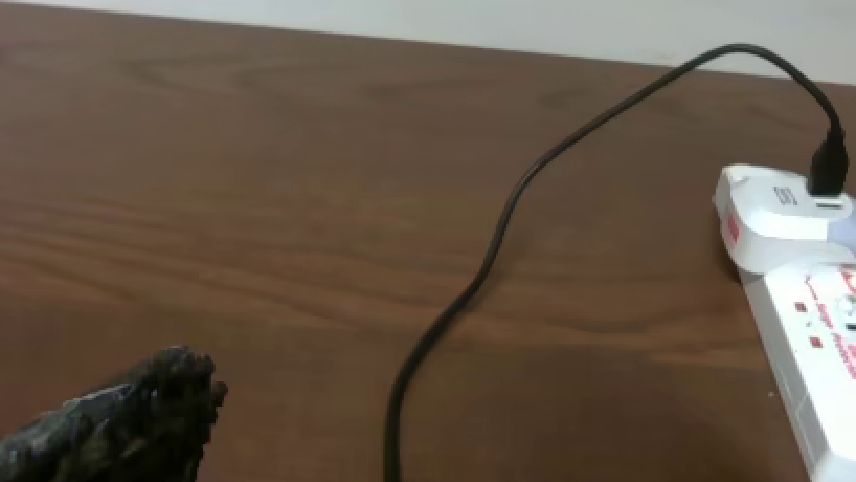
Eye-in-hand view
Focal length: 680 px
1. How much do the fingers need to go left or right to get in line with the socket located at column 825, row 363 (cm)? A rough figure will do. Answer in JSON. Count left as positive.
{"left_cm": -13}
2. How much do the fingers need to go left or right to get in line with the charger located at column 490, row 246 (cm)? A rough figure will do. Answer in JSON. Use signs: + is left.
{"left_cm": 2}
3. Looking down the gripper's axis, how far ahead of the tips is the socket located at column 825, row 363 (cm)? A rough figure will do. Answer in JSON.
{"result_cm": 16}
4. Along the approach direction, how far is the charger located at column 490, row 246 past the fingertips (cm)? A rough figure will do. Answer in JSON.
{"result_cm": 25}
